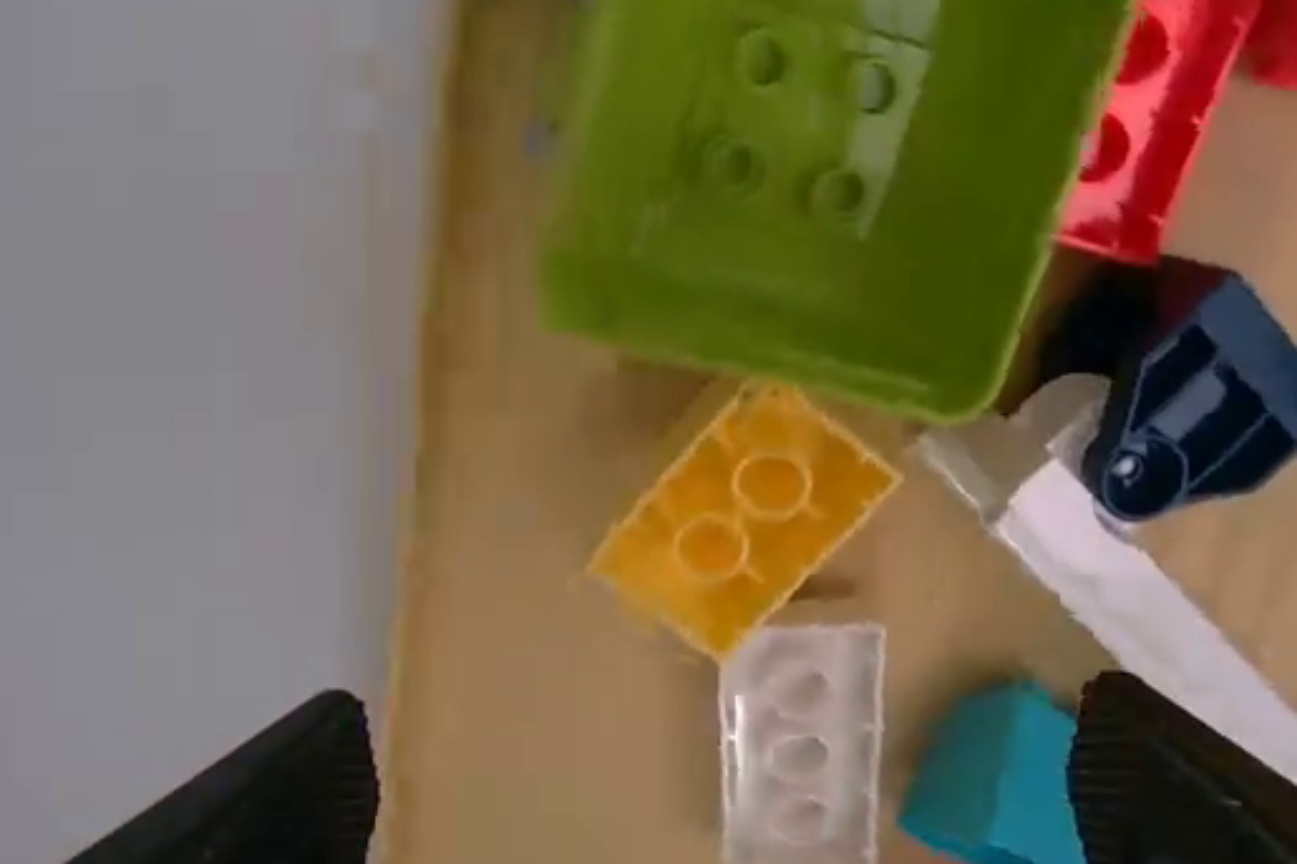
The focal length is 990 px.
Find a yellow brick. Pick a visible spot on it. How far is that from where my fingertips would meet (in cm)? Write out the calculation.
Where the fingertips would meet: pixel (724, 739), depth: about 9.5 cm
Yellow brick: pixel (751, 515), depth: about 16.8 cm
Ahead = object depth - fingertip depth = 16.8 - 9.5 = 7.3 cm
Right of the fingertips: about 0.5 cm
Down from the fingertips: about -1.2 cm
Total distance = sqrt(ahead^2 + right^2 + down^2) = sqrt(7.3^2 + 0.5^2 + (-1.2)^2) = 7.4 cm
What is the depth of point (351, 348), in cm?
18.5
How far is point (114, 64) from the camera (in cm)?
16.9
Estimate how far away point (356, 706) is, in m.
0.09
